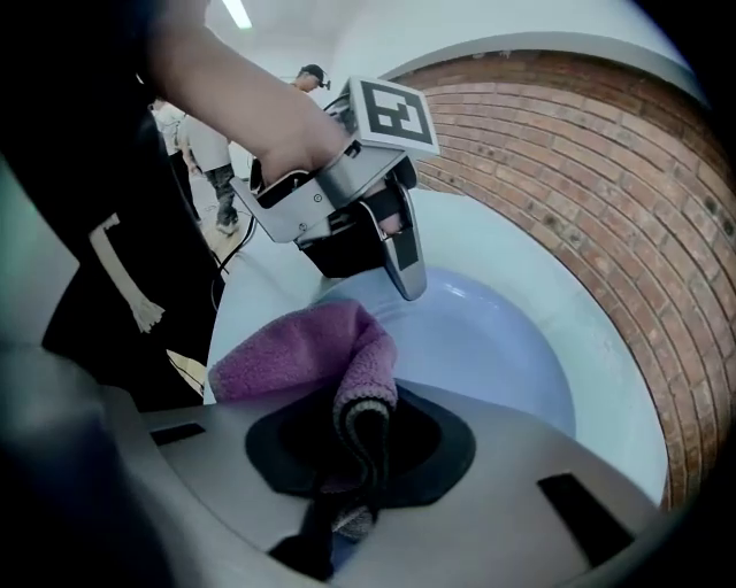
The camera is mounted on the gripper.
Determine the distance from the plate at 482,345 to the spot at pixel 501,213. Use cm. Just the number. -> 66.3
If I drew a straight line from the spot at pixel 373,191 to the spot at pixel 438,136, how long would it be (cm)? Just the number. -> 105.7
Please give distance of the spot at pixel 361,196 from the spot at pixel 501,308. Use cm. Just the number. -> 17.7
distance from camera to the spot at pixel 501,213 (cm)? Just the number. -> 53.8
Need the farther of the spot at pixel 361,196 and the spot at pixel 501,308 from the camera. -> spot at pixel 501,308
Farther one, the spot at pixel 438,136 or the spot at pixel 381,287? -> spot at pixel 438,136
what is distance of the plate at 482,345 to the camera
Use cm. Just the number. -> 15.1
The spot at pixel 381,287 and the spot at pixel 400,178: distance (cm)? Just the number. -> 9.2
